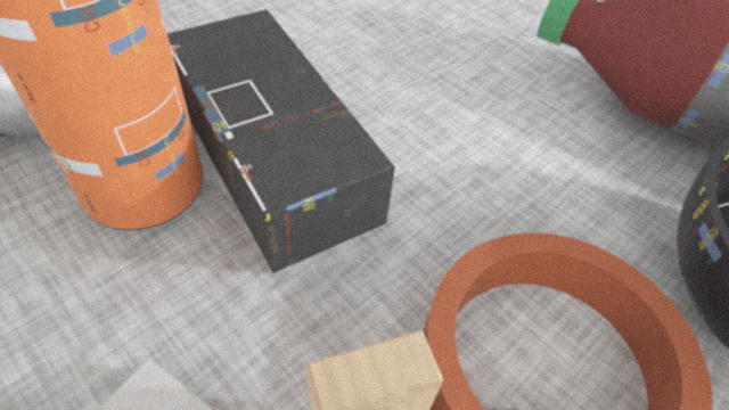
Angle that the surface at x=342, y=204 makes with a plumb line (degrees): 0
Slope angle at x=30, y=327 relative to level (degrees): 0
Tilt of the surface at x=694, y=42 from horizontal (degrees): 46
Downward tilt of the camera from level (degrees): 51
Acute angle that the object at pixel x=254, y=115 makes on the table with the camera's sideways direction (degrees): 60
